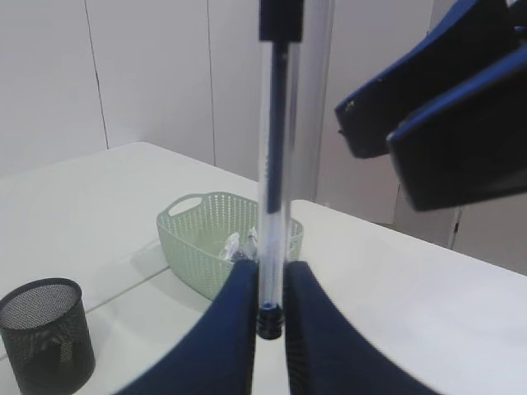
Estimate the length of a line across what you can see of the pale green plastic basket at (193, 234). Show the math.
Physical span: about 16.4 cm
Edge pixels: (176, 275), (223, 192)
Span in the image = sqrt((223 - 176)^2 + (275 - 192)^2) = 95 px
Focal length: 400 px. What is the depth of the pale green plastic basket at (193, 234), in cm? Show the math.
Distance = focal length * physical span / span in the image = 400 * 16.4 / 95 = 69.1 cm
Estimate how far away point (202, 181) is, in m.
0.978
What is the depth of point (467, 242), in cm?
162.5
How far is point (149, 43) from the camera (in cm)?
121.0
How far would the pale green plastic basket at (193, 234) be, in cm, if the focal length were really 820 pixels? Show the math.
Distance = focal length * physical span / span in the image = 820 * 16.4 / 95 = 141.6 cm
